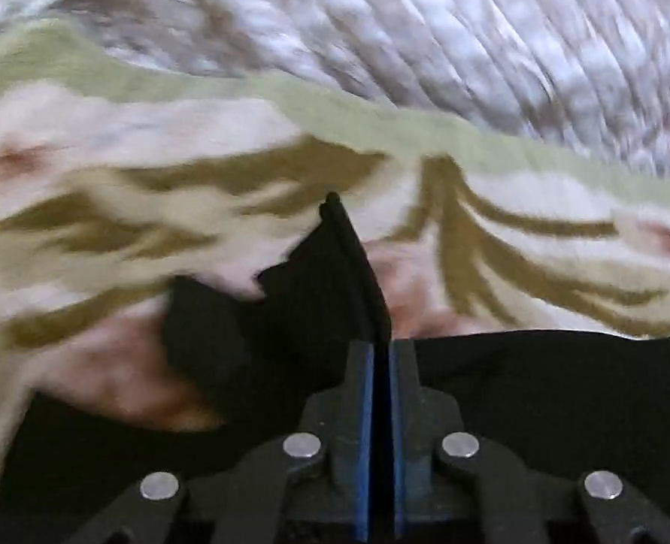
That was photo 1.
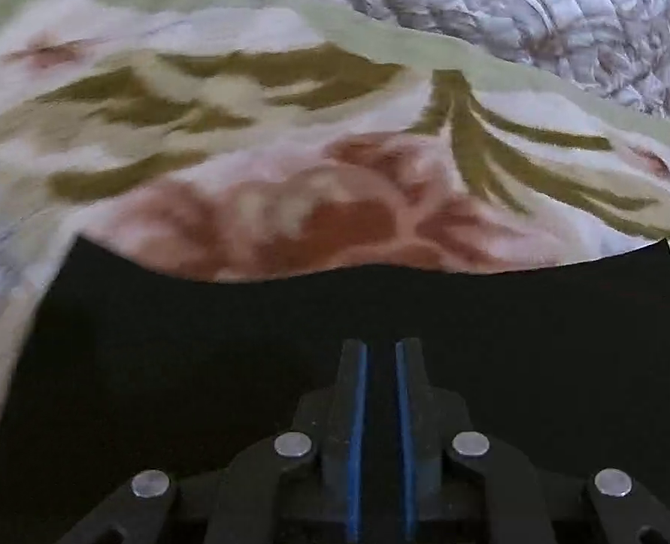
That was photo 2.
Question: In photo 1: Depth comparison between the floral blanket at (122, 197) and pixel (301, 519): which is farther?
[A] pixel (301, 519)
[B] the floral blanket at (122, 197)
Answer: B

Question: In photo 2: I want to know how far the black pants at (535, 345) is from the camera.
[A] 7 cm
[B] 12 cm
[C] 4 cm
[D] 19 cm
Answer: D

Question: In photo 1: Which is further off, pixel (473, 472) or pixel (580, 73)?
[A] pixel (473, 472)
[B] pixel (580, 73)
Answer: B

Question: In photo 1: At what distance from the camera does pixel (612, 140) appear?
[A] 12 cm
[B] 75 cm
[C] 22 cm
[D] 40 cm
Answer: D

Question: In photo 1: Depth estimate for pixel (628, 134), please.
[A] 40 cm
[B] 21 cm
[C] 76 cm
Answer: A

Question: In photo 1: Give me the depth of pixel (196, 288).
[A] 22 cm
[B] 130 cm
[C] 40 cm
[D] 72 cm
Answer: A

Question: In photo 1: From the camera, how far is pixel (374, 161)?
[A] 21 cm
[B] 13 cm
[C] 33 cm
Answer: C

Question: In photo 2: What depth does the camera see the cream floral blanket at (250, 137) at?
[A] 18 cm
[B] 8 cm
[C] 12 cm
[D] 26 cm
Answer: D

